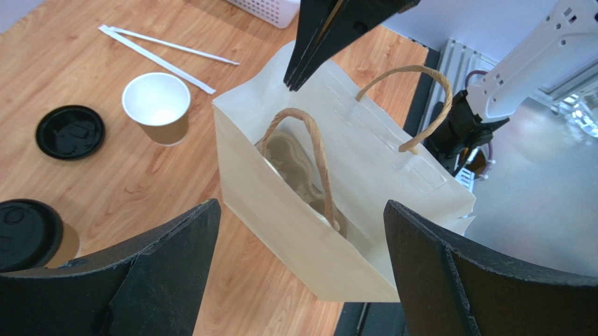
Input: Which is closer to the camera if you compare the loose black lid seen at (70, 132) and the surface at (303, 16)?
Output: the surface at (303, 16)
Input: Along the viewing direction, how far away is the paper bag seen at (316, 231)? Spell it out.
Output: twenty-six centimetres
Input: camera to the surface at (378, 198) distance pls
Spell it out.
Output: thirty-seven centimetres
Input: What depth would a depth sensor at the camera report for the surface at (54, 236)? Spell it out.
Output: thirty-four centimetres
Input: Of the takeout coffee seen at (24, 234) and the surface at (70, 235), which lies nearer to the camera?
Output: the takeout coffee seen at (24, 234)
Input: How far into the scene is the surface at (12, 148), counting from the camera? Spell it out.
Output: forty-five centimetres
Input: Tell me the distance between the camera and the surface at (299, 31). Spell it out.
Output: eighteen centimetres
